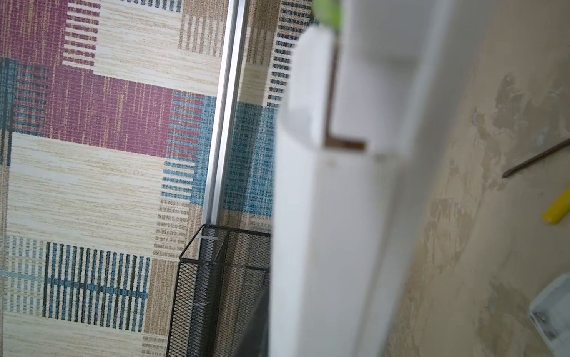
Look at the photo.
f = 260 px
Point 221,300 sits 0.59 m from the camera.
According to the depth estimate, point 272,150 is 0.54 m from the camera.
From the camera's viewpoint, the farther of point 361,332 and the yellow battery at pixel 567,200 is the yellow battery at pixel 567,200.
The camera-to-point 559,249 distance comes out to 0.21 m.
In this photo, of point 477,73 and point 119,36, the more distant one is point 119,36.
